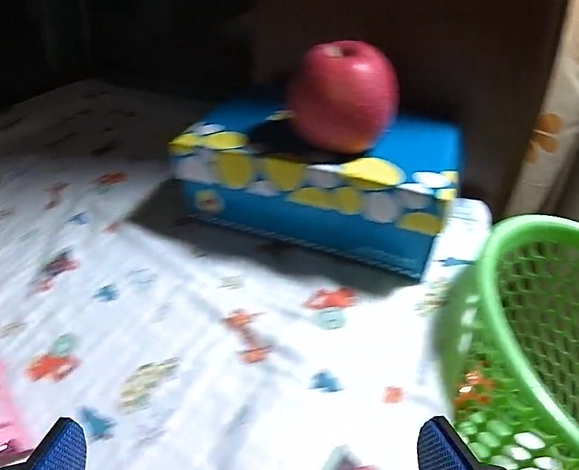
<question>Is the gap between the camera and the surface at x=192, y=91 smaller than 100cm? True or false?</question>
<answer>True</answer>
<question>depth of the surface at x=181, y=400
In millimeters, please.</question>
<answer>252mm</answer>
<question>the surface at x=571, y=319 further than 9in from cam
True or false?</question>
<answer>True</answer>
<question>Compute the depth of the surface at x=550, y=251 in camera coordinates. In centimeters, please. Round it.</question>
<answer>37cm</answer>
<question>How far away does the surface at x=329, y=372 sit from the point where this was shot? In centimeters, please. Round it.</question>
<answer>27cm</answer>
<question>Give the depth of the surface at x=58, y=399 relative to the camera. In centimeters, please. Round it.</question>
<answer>24cm</answer>
